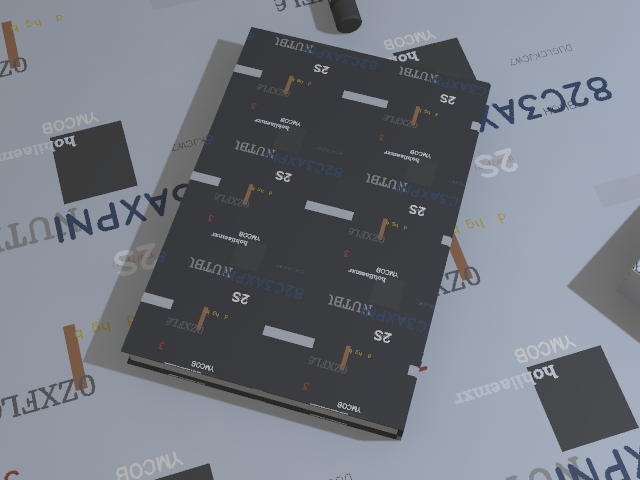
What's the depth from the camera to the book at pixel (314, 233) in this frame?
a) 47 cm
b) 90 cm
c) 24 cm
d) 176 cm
a
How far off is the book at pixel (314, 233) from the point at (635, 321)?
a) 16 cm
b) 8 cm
a
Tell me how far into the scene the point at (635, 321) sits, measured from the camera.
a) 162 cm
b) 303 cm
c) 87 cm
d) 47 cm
d
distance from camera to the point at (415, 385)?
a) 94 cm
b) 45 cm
b
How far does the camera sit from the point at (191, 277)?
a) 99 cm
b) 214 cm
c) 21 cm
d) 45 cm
d
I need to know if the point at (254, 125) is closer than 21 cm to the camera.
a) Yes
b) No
b
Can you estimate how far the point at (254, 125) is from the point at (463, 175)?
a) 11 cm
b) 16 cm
a
